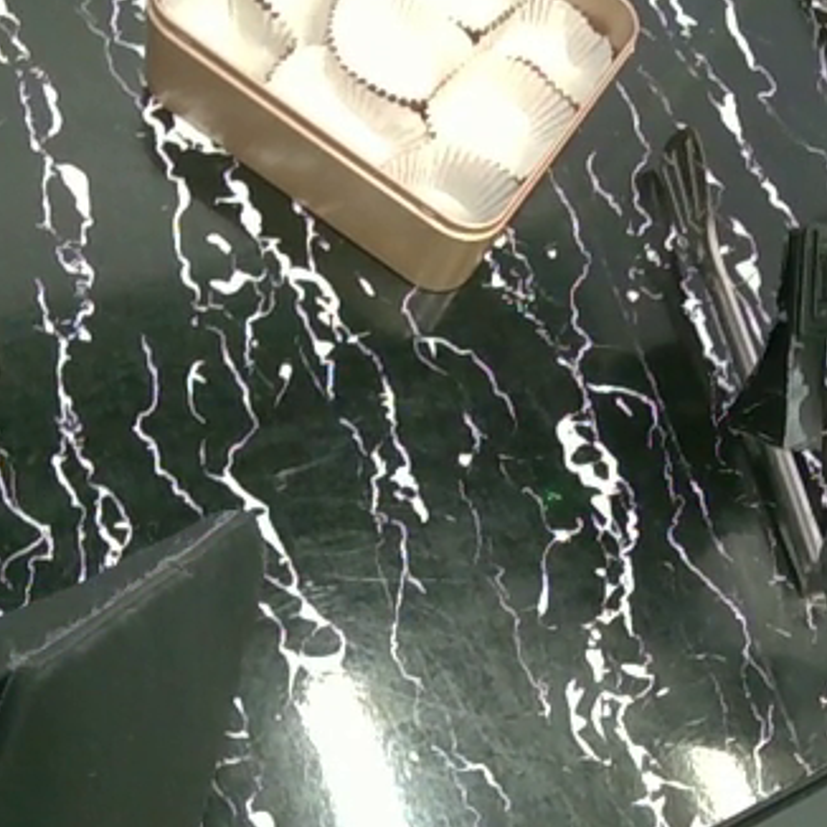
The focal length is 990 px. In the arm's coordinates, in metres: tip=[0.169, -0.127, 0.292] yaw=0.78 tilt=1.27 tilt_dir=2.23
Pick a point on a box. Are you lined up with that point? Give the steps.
Box: at (427, 247)
Spot straight below the gripper: (286, 707)
Offset right in the picture ~ 0.037 m
Offset up in the picture ~ 0.200 m
Picture right, in the arm's axes = (cos(yaw), sin(yaw)) = (cos(0.78), sin(0.78)) = (0.711, 0.703)
Picture up, in the arm's axes = (-sin(yaw), cos(yaw)) = (-0.703, 0.711)
Move = offset right * picture right + offset up * picture up = 0.037 * (0.711, 0.703) + 0.200 * (-0.703, 0.711) = (-0.114, 0.168) m
Target = tip + move = (0.169, -0.127) + (-0.114, 0.168) = (0.055, 0.041) m
Length of the move = sqrt((-0.114)**2 + 0.168**2) = 0.203 m
Lined up (within 0.02 m)? 0.203 >= 0.02, so no
